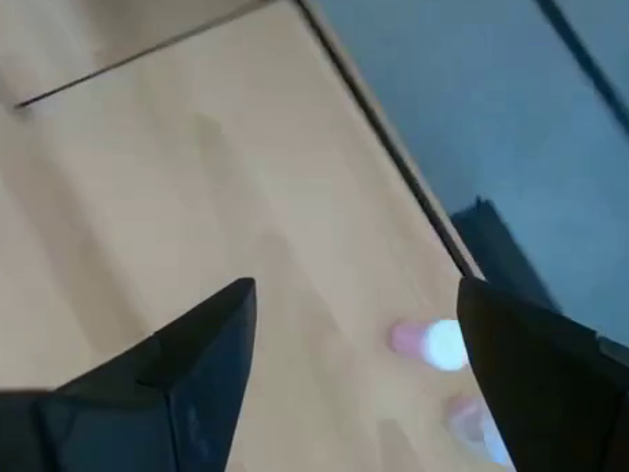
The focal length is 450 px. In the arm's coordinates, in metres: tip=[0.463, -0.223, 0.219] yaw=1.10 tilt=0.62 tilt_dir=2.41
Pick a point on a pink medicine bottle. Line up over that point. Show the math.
Pink medicine bottle: pixel (432, 344)
Where the gripper would land: (273, 320)
Error right in the image ≈ 0.078 m
Error up in the image ≈ -0.013 m
Image right, in the arm's axes = (cos(yaw), sin(yaw)) = (cos(1.10), sin(1.10)) = (0.454, 0.891)
Image up, in the arm's axes = (-sin(yaw), cos(yaw)) = (-0.891, 0.454)
Move = error right × image right + error up × image up = 0.078 × (0.454, 0.891) + (-0.013) × (-0.891, 0.454) = (0.047, 0.064) m
New position = tip + move = (0.463, -0.223) + (0.047, 0.064) = (0.510, -0.159) m
Distance to move = √(0.047² + 0.064²) = 0.079 m
Lined up to begin with (within 0.02 m)? 0.079 ≥ 0.02, so no
